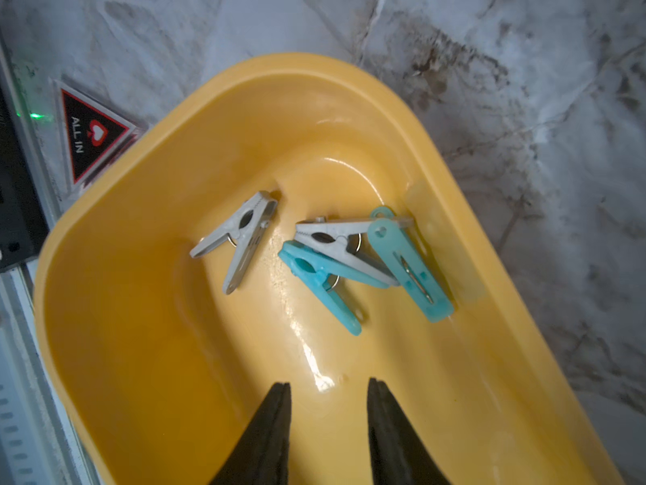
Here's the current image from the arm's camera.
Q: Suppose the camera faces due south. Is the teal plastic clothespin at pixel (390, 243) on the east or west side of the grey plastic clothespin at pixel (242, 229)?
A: West
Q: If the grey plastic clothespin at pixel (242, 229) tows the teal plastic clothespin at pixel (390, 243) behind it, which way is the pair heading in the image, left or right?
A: Left
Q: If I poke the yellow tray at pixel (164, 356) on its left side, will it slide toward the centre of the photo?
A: Yes
